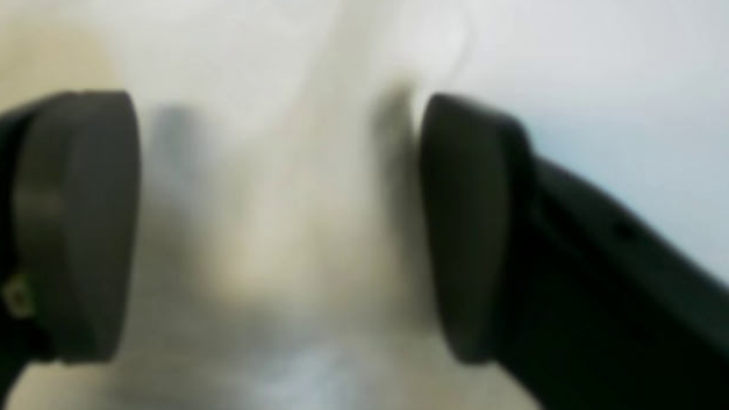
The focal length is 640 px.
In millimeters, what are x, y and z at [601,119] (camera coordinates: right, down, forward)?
(48, -18, 138)

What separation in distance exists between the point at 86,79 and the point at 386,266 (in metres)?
0.09

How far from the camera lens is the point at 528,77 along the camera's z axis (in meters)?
0.14

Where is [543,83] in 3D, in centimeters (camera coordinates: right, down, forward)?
(3.7, -2.6, 14.1)

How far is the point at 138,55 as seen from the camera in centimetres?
14.5

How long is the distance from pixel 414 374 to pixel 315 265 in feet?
0.10

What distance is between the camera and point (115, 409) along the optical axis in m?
0.14

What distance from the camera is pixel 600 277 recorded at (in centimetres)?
7.7

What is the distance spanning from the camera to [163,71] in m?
0.14

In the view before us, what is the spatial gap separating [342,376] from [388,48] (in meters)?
0.07

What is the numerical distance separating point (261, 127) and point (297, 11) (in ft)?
0.09

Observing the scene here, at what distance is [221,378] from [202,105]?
2.38 inches

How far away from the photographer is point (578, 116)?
139mm

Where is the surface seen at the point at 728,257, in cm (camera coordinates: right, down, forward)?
(6.8, 1.0, 13.2)

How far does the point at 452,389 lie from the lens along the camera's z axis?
13.1 cm

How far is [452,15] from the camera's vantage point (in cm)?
14.0

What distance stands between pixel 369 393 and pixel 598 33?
8.9 centimetres

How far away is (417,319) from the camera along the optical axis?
134 mm
